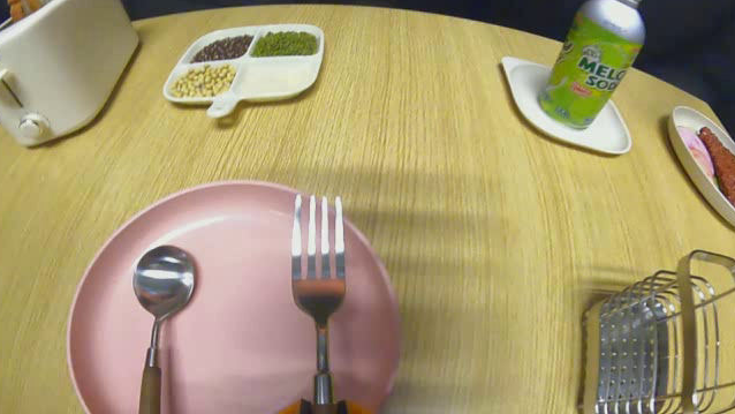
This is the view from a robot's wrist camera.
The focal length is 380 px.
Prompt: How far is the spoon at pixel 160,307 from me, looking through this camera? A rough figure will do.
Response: approximately 0.21 m

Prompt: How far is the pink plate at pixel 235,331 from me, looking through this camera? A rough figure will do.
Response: approximately 0.21 m

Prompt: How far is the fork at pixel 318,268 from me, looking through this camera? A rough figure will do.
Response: approximately 0.18 m

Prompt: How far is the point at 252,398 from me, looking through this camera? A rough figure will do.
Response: approximately 0.19 m

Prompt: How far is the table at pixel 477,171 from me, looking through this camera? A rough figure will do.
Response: approximately 0.31 m

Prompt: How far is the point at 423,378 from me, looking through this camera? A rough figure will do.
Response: approximately 0.21 m

